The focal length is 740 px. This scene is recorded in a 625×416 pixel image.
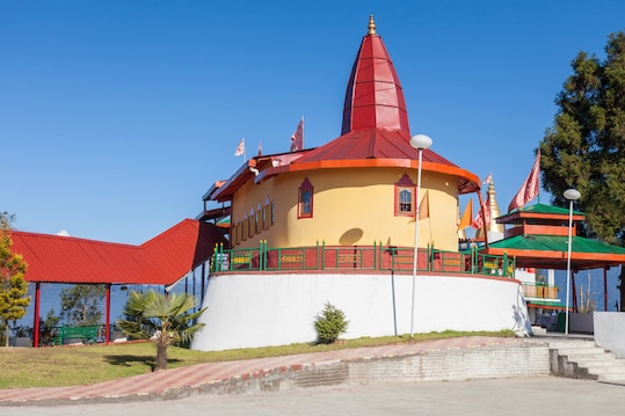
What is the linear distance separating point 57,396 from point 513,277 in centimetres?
1632

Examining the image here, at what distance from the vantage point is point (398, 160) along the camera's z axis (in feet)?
80.7

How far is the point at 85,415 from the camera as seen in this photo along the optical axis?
509 inches

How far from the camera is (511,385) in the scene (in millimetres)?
17755

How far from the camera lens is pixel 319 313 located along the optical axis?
22391 millimetres

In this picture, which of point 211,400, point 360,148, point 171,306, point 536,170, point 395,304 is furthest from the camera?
point 536,170

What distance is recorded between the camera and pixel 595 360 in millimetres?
20201

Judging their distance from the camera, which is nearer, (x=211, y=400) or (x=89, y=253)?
(x=211, y=400)

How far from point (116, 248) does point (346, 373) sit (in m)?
16.6

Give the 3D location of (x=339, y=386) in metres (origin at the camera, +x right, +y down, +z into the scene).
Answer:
(0.62, 4.15, 17.11)

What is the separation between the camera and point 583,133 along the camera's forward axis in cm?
3678

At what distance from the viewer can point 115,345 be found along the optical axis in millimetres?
26155

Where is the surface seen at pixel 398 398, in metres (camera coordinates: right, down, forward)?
(1.78, 3.95, 15.28)

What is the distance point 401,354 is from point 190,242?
1879 cm

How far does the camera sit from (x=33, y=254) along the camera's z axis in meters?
26.5

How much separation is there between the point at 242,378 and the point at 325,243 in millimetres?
9941

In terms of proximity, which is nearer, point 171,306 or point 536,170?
point 171,306

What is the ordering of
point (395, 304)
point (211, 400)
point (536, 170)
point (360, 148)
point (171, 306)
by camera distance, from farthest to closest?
point (536, 170), point (360, 148), point (395, 304), point (171, 306), point (211, 400)

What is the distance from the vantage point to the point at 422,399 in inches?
596

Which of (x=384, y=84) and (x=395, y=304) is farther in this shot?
(x=384, y=84)

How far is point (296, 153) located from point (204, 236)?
11.4 metres

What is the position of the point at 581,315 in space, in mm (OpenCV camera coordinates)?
(10975, 4399, 29879)

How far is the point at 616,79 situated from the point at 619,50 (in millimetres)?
2458
